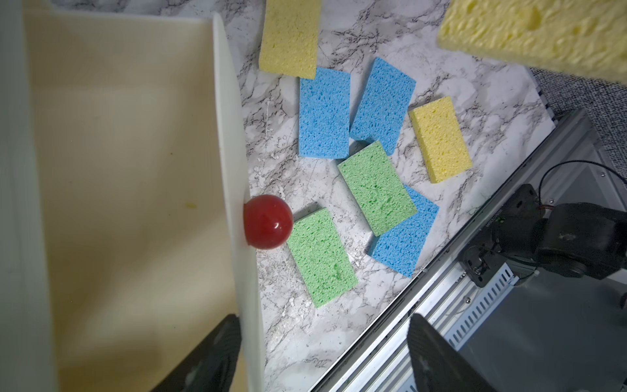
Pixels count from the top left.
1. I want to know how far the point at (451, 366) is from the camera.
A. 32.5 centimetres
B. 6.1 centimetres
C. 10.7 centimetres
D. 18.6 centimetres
B
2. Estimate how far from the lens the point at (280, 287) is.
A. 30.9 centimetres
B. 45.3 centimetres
A
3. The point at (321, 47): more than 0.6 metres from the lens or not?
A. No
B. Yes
A
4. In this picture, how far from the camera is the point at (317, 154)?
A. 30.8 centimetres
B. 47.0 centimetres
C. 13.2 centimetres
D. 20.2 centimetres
A
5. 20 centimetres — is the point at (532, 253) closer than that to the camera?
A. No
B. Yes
A
